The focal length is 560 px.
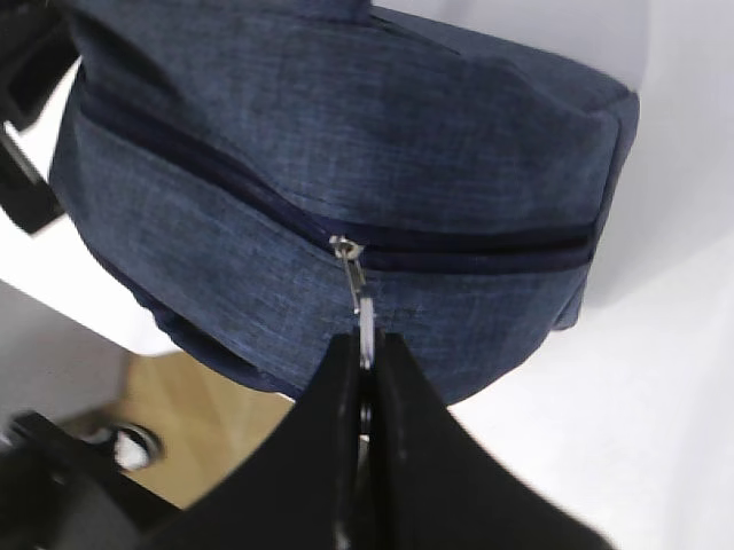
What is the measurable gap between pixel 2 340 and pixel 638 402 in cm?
115.0

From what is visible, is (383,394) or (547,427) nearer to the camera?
(383,394)

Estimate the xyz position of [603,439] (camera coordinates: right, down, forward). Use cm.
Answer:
(12.9, 10.2, 31.2)

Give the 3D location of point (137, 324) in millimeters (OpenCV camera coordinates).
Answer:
(-186, 57, 454)

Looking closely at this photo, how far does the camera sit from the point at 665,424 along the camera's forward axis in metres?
0.30

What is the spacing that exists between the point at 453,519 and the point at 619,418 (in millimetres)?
284

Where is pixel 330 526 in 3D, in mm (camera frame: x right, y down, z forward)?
(-4, 28, 59)

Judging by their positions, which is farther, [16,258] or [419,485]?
[16,258]

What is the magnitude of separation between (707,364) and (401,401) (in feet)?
0.85

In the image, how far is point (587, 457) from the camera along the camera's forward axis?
316mm

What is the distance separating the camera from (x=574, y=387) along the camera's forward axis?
316 mm

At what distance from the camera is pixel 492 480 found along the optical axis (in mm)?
69

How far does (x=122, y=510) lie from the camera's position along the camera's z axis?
52.6 centimetres

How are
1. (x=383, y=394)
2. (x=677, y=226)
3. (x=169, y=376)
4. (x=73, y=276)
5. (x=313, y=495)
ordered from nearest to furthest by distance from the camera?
(x=313, y=495), (x=383, y=394), (x=677, y=226), (x=73, y=276), (x=169, y=376)

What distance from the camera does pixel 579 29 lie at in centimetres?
30.1

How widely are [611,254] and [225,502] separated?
0.28 metres

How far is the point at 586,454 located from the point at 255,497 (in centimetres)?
29.7

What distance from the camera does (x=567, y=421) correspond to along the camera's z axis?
0.32m

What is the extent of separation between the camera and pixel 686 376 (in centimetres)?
29.1

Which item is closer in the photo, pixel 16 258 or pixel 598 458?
pixel 598 458

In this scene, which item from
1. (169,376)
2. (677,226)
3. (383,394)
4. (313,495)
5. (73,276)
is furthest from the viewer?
(169,376)

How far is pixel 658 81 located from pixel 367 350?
25.5cm

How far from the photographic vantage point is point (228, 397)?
1396 millimetres
